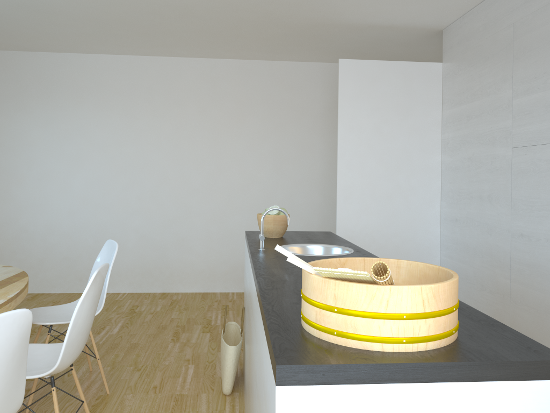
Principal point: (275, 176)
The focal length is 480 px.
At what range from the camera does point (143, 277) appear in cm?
542

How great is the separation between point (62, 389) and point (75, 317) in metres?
1.24

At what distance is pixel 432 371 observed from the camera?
3.08 feet

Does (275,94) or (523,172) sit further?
(275,94)

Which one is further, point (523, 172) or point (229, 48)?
point (229, 48)

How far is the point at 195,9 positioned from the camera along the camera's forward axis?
12.9 feet

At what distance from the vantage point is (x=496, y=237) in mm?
3410

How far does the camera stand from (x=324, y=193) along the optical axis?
5611mm

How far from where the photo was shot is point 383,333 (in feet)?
3.26

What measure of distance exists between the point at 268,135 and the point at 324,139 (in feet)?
2.18

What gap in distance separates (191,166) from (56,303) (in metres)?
2.01

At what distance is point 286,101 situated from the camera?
18.3 feet

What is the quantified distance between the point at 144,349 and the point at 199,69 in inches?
125

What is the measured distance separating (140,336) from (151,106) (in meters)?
2.63

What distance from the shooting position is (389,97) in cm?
430

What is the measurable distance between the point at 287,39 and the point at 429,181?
1.95 m

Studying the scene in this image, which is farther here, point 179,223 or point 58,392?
point 179,223

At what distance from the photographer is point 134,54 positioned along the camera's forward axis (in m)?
5.37

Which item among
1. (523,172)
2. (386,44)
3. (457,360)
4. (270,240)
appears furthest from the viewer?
(386,44)

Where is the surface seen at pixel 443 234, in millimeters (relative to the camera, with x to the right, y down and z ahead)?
(1514, 522, 4260)

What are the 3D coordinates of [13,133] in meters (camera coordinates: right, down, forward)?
(-2.93, -0.48, 5.31)

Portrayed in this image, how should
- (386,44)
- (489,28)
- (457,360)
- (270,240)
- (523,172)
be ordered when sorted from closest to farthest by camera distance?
(457,360) → (270,240) → (523,172) → (489,28) → (386,44)

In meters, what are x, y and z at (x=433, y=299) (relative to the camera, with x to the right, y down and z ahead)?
(0.34, 0.26, 1.01)
